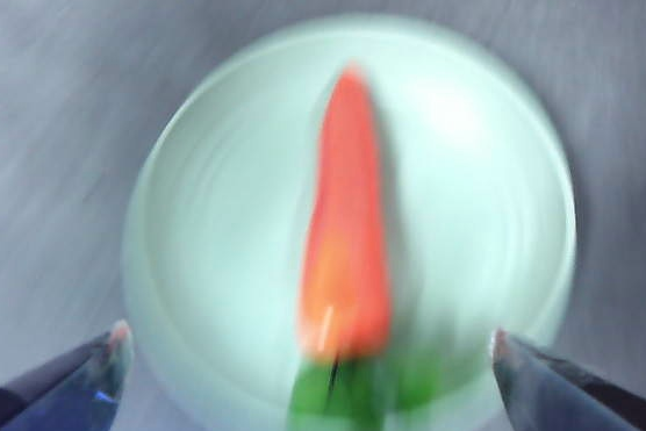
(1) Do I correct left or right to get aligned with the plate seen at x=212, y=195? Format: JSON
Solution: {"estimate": "left"}
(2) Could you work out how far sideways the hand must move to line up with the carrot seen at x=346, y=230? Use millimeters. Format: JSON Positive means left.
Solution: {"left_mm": -14}
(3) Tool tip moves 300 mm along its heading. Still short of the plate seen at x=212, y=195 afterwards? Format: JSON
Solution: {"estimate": false}
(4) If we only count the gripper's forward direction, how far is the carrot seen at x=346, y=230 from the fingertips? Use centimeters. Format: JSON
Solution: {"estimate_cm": 10}
